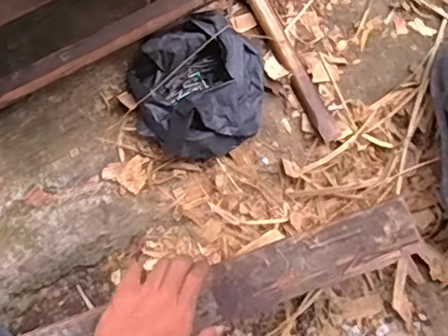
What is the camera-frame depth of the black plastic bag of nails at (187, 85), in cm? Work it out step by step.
Edges: (199, 12), (199, 161)
True span across the view: about 19.1 cm
Span in the image = 161 - 12 = 149 px
Focal length: about 540 px
Distance = focal length * true span / span in the image = 540 * 19.1 / 149 = 69.2 cm
